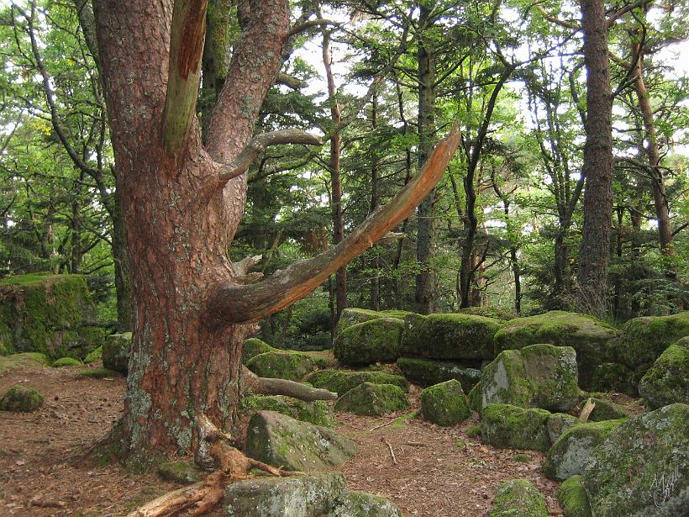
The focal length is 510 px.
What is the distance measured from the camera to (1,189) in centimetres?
1567

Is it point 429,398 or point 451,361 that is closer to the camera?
point 429,398

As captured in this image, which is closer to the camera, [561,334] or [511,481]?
[511,481]

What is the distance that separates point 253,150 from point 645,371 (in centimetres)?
534

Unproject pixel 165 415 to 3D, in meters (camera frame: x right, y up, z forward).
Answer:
(-1.32, -1.15, 3.74)

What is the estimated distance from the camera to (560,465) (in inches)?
179

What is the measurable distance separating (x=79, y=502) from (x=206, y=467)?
820mm

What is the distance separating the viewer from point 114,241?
39.5 feet

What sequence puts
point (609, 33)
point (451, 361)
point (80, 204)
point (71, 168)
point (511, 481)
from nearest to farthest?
point (511, 481) < point (451, 361) < point (609, 33) < point (80, 204) < point (71, 168)

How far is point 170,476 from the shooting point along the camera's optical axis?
11.6 ft

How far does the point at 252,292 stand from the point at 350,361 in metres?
5.64

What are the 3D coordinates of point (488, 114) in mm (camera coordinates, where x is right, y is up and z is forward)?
(3162, 3153, 11180)

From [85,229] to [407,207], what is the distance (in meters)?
14.8

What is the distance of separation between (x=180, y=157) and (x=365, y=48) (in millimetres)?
10628

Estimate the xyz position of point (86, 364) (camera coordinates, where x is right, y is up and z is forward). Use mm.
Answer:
(-4850, -1994, 9594)

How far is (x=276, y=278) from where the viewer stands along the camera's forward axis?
363cm

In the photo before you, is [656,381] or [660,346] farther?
[660,346]

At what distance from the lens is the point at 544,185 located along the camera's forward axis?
57.3 ft

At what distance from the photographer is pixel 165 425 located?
373 cm

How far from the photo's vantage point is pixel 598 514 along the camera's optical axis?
11.7 feet

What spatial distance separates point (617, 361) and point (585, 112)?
1153 cm

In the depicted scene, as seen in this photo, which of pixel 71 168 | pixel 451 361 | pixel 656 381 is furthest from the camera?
pixel 71 168

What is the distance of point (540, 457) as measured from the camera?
5.11 metres
